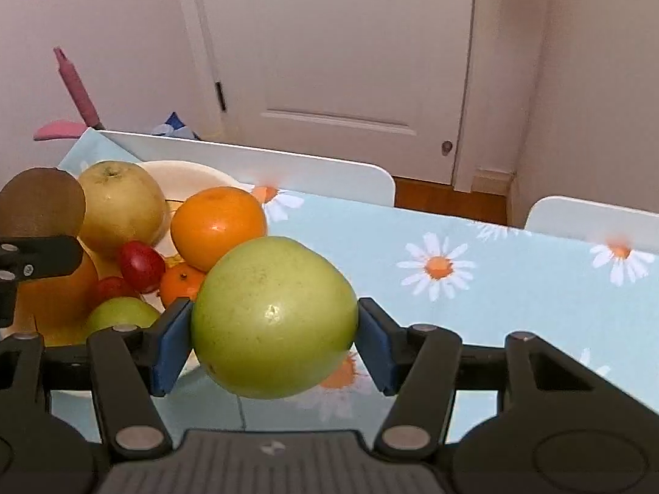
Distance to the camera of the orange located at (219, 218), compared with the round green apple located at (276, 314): farther.
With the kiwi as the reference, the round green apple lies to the right in the picture.
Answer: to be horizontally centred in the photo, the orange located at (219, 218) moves right.
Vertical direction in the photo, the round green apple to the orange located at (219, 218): up.
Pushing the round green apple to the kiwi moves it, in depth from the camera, farther
